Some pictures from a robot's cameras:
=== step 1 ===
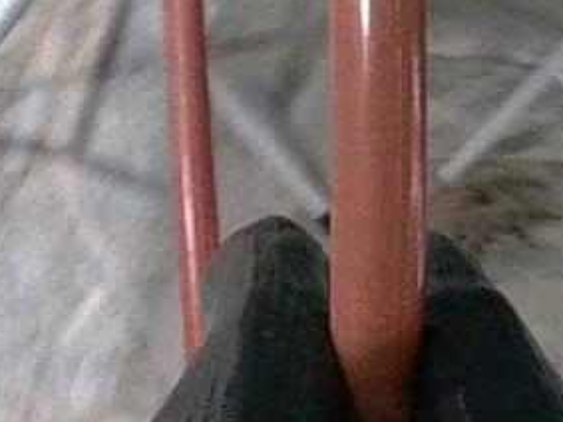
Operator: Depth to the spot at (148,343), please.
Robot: approximately 0.858 meters
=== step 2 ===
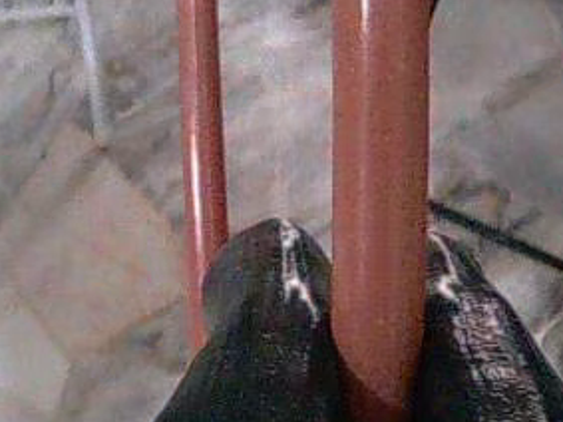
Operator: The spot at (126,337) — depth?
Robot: approximately 0.968 meters
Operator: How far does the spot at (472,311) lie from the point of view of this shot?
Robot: approximately 0.073 meters
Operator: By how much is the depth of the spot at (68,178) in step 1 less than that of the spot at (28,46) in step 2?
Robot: 0.344 meters
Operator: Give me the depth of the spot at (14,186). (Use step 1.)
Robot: approximately 0.913 meters
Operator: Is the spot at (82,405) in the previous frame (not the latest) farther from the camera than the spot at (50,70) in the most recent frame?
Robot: no
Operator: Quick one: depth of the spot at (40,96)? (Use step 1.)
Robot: approximately 0.978 meters
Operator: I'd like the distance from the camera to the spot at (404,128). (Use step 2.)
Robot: approximately 0.067 meters
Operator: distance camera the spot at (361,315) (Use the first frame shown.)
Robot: approximately 0.066 meters
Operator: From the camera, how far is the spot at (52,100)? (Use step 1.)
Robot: approximately 0.978 meters
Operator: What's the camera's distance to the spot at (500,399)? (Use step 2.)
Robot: approximately 0.063 meters
